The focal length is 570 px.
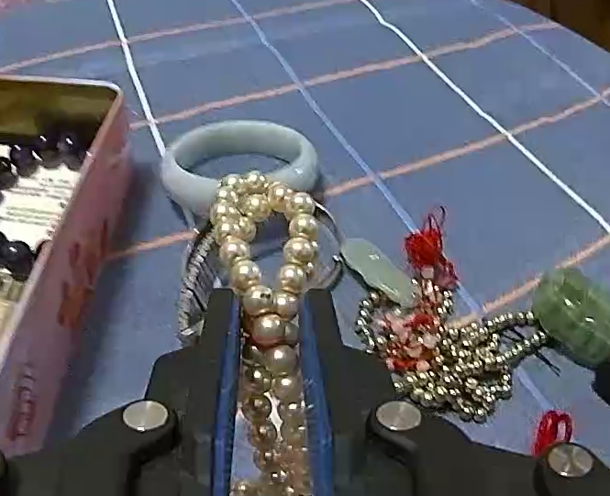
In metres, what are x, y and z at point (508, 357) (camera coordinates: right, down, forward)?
(0.077, 0.043, 0.204)

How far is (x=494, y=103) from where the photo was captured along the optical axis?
323 mm

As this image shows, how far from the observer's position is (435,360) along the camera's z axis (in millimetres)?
198

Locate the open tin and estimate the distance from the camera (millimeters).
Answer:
(76, 291), 196 millimeters

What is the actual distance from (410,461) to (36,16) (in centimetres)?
40.9

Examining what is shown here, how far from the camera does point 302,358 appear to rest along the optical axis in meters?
0.109

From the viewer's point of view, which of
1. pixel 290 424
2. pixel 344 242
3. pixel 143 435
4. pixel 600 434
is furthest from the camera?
pixel 344 242

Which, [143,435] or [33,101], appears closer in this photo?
[143,435]

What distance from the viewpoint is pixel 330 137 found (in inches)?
11.68

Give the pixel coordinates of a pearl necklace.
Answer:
(260, 226)

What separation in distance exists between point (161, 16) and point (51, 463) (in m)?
0.361

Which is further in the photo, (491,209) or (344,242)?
(491,209)

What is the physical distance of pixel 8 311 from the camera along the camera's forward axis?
203 mm

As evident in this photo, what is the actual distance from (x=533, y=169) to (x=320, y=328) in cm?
22.0

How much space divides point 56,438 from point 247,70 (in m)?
0.243

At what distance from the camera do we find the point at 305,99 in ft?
1.041

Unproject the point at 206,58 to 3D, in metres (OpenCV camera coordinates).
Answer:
(-0.062, -0.119, 0.339)

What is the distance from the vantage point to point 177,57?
0.339m

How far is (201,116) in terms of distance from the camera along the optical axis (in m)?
0.302
